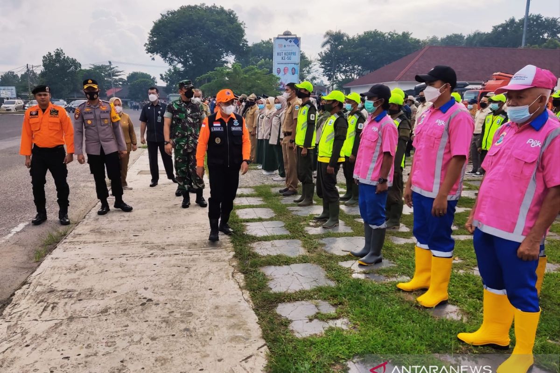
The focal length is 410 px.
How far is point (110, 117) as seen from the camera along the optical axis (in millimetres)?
5953

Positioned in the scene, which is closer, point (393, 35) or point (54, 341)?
point (54, 341)

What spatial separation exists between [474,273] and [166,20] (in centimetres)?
6060

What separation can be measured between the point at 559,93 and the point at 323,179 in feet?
13.1

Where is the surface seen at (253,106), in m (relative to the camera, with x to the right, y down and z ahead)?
(-0.75, -2.27, 11.53)

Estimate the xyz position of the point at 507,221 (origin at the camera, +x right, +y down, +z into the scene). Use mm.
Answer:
(1310, 201, 2342)

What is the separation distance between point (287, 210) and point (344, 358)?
3.88 metres

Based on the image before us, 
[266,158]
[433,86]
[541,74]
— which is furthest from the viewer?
[266,158]

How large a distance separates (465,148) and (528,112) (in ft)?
2.40

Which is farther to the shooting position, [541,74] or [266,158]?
[266,158]

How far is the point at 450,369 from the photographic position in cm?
246

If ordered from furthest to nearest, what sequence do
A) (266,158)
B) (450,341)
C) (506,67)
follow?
(506,67) > (266,158) > (450,341)

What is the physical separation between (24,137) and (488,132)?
7952mm

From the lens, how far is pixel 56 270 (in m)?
3.97

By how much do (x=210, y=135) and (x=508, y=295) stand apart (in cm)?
348

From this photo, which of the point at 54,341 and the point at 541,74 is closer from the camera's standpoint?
the point at 541,74

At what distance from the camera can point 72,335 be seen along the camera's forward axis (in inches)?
113

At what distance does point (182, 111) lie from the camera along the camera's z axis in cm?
651

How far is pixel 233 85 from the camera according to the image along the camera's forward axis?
29266 mm

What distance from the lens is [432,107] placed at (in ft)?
10.8

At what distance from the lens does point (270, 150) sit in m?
9.77

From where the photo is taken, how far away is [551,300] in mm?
3348

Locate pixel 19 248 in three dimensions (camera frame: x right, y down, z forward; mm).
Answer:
(-2988, 714, 4652)
